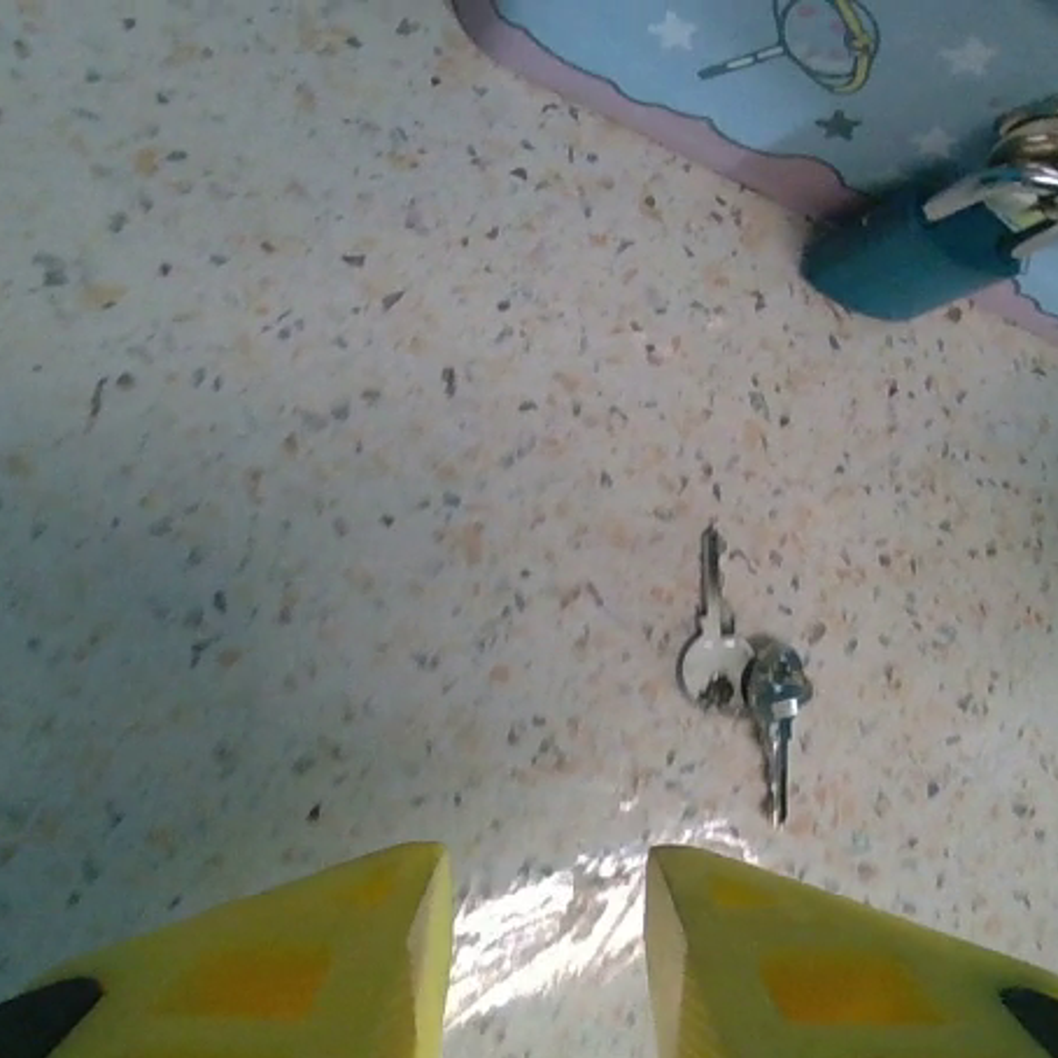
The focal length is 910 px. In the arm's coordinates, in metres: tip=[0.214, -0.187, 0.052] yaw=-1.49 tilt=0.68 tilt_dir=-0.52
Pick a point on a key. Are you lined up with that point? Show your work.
Key: pixel (716, 660)
Spot straight below the gripper: (429, 813)
Gap right in the picture ≈ 0.049 m
Gap up in the picture ≈ 0.021 m
Picture right, in the arm's axes = (cos(yaw), sin(yaw)) = (cos(-1.49), sin(-1.49)) = (0.081, -0.997)
Picture up, in the arm's axes = (-sin(yaw), cos(yaw)) = (0.997, 0.081)
Move = gap right × picture right + gap up × picture up = 0.049 × (0.081, -0.997) + 0.021 × (0.997, 0.081) = (0.025, -0.047) m
Target = tip + move = (0.214, -0.187) + (0.025, -0.047) = (0.239, -0.234) m
Distance to move = √(0.025² + (-0.047)²) = 0.053 m
Lined up (within 0.02 m)? 0.053 ≥ 0.02, so no
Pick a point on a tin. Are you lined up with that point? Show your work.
Tin: pixel (770, 57)
Spot straight below the gripper: (429, 813)
Gap right in the picture ≈ 0.042 m
Gap up in the picture ≈ 0.109 m
Picture right, in the arm's axes = (cos(yaw), sin(yaw)) = (cos(-1.49), sin(-1.49)) = (0.081, -0.997)
Picture up, in the arm's axes = (-sin(yaw), cos(yaw)) = (0.997, 0.081)
Move = gap right × picture right + gap up × picture up = 0.042 × (0.081, -0.997) + 0.109 × (0.997, 0.081) = (0.112, -0.033) m
Target = tip + move = (0.214, -0.187) + (0.112, -0.033) = (0.326, -0.220) m
Distance to move = √(0.112² + (-0.033)²) = 0.117 m
Lined up (within 0.02 m)? 0.117 ≥ 0.02, so no
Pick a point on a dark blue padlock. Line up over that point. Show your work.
Dark blue padlock: pixel (921, 255)
Spot straight below the gripper: (429, 813)
Gap right in the picture ≈ 0.073 m
Gap up in the picture ≈ 0.086 m
Picture right, in the arm's axes = (cos(yaw), sin(yaw)) = (cos(-1.49), sin(-1.49)) = (0.081, -0.997)
Picture up, in the arm's axes = (-sin(yaw), cos(yaw)) = (0.997, 0.081)
Move = gap right × picture right + gap up × picture up = 0.073 × (0.081, -0.997) + 0.086 × (0.997, 0.081) = (0.092, -0.066) m
Target = tip + move = (0.214, -0.187) + (0.092, -0.066) = (0.306, -0.253) m
Distance to move = √(0.092² + (-0.066)²) = 0.113 m
Lined up before the move (within 0.02 m)? 0.113 ≥ 0.02, so no
